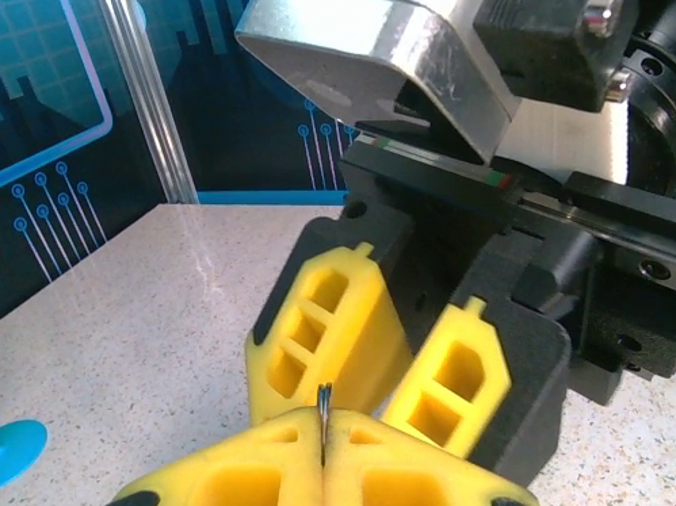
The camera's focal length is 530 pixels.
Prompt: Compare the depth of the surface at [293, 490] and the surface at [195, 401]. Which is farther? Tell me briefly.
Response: That would be the surface at [195, 401].

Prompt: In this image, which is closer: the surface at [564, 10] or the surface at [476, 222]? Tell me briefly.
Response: The surface at [564, 10], by the look of it.

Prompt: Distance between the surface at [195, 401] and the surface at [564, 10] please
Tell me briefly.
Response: That's roughly 0.438 meters.

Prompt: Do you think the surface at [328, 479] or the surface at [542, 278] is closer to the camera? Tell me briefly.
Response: The surface at [328, 479] is the nearer one.

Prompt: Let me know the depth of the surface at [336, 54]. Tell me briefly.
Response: Close to 0.080 meters.

